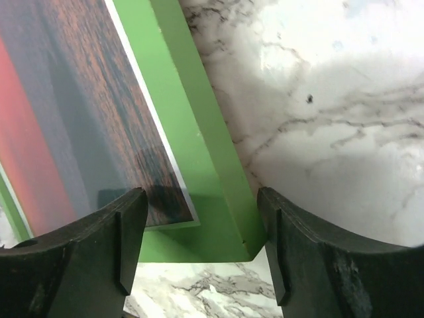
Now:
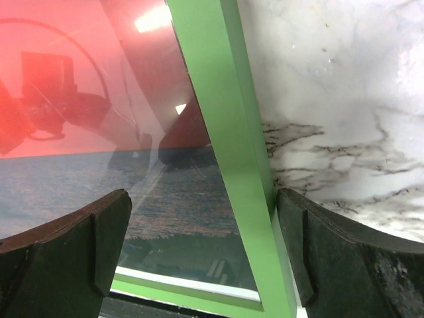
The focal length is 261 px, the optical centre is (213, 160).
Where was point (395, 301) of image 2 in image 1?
on the gripper
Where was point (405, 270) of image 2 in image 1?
on the gripper
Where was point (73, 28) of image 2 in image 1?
out of view
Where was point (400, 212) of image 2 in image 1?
out of view
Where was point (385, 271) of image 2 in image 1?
on the gripper
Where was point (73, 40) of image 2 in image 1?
out of view
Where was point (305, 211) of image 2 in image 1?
on the gripper
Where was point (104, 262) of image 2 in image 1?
on the gripper
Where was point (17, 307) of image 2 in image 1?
on the gripper
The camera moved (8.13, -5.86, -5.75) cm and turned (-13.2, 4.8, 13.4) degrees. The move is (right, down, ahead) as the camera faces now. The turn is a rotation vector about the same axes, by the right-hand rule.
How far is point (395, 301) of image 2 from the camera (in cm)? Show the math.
Same point in image 1: it moves with the camera, so can't triangulate
Depth ≈ 5.8 cm
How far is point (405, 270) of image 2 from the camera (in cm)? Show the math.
Same point in image 1: it moves with the camera, so can't triangulate
Depth ≈ 5.1 cm
